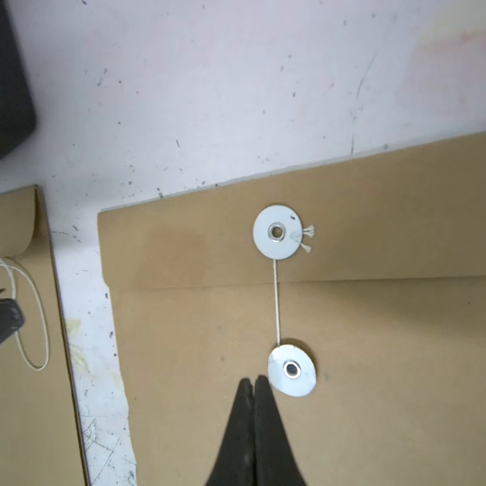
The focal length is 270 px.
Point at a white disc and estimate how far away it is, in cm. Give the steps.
Location: (290, 365)
Opposite edges: (292, 345), (292, 395)
Apparent size = 395 - 345 = 50 px
Physical size ~ 2.4 cm
Depth = focal length * physical size / apparent size = 270 * 2.4 / 50 = 13.0 cm
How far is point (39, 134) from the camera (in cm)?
19.6
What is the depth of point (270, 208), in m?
0.132
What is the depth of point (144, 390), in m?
0.176
